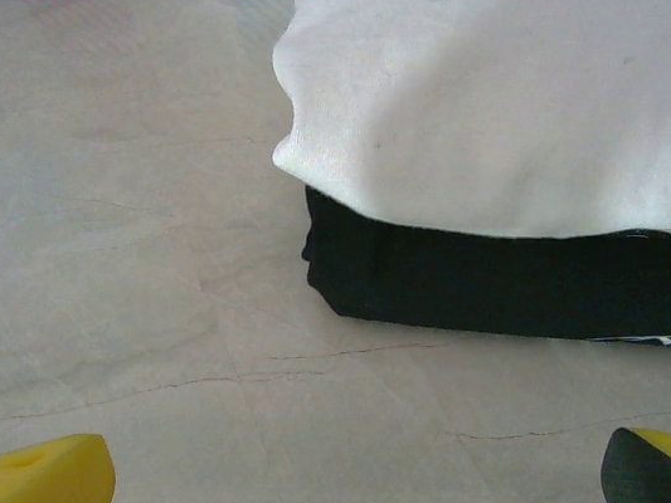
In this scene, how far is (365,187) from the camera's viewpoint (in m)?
0.135

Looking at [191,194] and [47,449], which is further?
[191,194]

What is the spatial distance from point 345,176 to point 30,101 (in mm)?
265

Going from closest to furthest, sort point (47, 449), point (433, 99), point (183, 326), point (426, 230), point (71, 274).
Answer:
point (47, 449)
point (433, 99)
point (426, 230)
point (183, 326)
point (71, 274)

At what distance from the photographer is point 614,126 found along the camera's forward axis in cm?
12.2

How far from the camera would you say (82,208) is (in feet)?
0.782

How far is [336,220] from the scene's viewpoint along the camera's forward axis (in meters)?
0.161

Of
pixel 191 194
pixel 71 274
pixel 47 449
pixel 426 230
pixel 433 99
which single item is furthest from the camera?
pixel 191 194

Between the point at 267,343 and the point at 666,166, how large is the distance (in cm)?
13.4

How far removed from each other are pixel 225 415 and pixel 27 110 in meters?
0.244

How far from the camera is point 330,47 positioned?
5.44 inches

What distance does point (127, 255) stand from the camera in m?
0.216

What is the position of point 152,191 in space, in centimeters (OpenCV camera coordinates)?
(-8.7, -2.9, 24.1)

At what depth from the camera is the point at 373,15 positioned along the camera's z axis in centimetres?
13.8

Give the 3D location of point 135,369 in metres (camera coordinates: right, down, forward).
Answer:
(-0.072, 0.043, 0.178)

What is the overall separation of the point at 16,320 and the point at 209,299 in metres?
0.078

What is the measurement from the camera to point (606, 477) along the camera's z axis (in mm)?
90

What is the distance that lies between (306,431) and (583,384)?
0.302ft

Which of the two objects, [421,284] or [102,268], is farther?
[102,268]

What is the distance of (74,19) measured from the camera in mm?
377

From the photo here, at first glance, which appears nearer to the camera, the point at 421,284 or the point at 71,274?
the point at 421,284

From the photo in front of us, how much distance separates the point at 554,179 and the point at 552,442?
8.0 centimetres

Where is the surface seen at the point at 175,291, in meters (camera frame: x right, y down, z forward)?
(-0.064, 0.016, 0.200)
